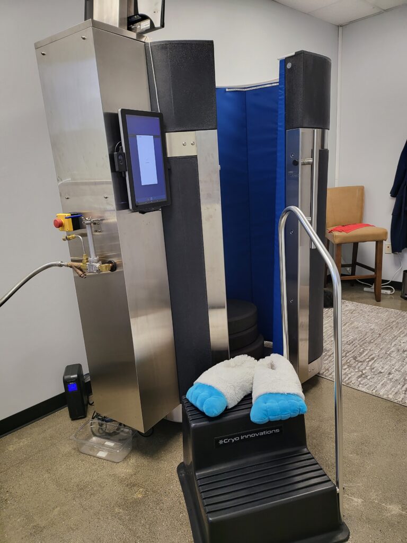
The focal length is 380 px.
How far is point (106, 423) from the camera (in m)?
2.03
